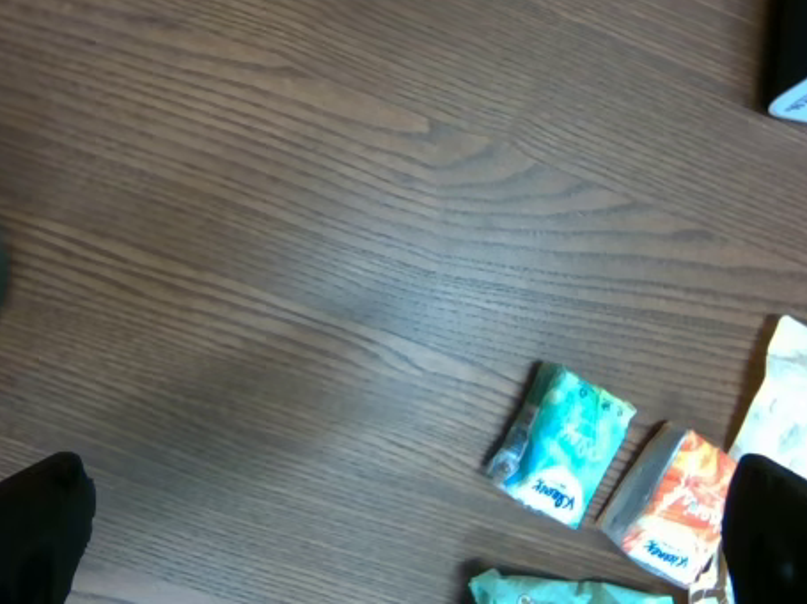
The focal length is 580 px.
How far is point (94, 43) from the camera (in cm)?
30.4
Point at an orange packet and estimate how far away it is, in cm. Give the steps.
Location: (660, 518)
Endpoints: (637, 562), (715, 449)
Size in pixels = √((715 - 637)² + (562 - 449)²) = 137 px
True size ≈ 7.5 cm
Depth = focal length · true size / size in pixels = 580 · 7.5 / 137 = 31.8 cm
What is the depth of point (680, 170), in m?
0.347
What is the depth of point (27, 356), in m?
0.295
